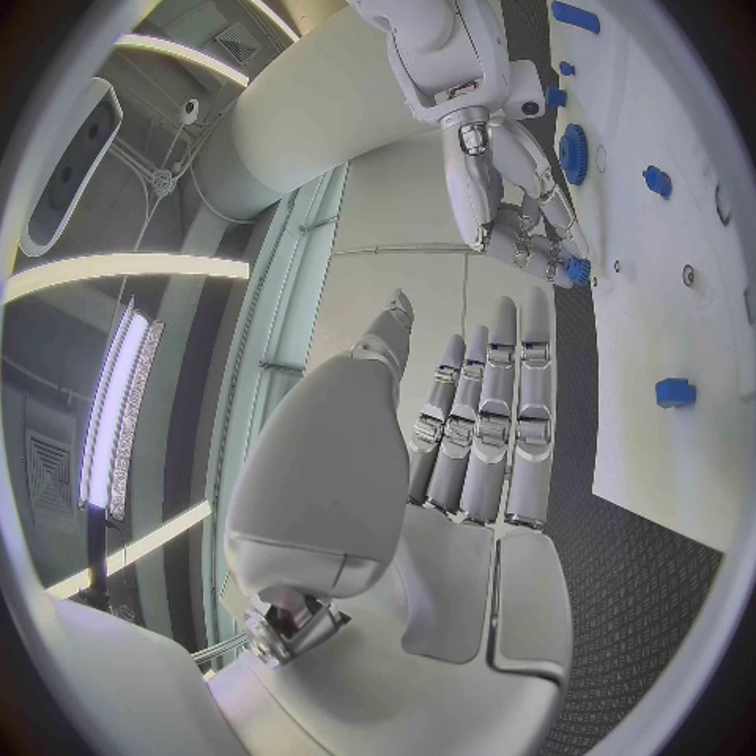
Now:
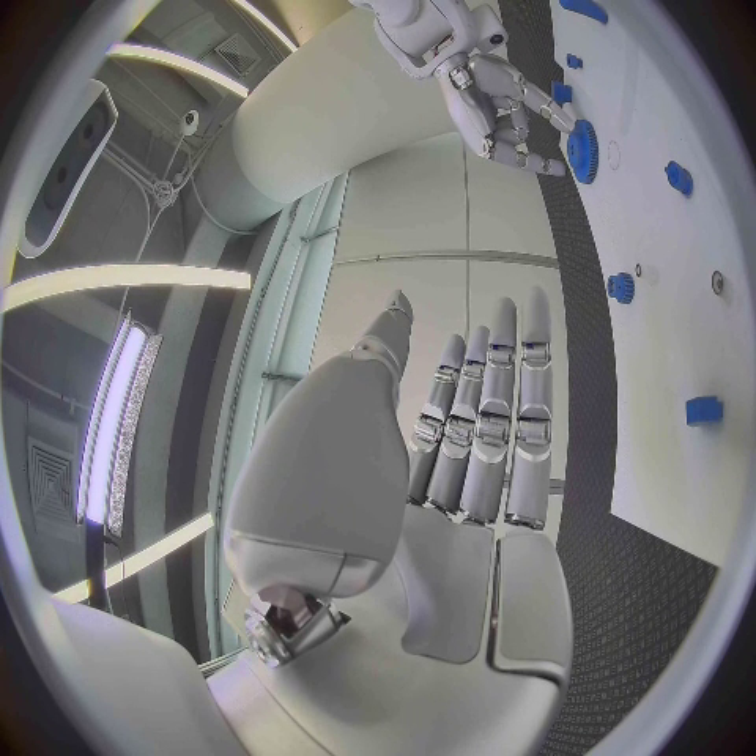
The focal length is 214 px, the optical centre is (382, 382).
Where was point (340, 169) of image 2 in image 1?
[341, 160]
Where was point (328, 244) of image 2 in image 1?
[326, 235]
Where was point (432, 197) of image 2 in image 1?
[431, 191]
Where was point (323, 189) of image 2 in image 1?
[322, 179]
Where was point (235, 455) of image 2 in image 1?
[232, 444]
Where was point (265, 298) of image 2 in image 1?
[263, 287]
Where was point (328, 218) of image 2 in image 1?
[327, 208]
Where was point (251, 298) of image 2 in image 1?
[249, 286]
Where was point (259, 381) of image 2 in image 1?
[255, 372]
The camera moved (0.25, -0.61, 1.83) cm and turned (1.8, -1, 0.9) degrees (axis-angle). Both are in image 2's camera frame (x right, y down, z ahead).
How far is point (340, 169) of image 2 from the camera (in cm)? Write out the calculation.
Match in image 1: (341, 160)
Lens distortion: too large to triangulate
Depth by eye ≈ 123.3 cm
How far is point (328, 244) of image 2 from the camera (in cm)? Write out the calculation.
Match in image 1: (326, 235)
Lens distortion: too large to triangulate
Depth by eye ≈ 179.9 cm
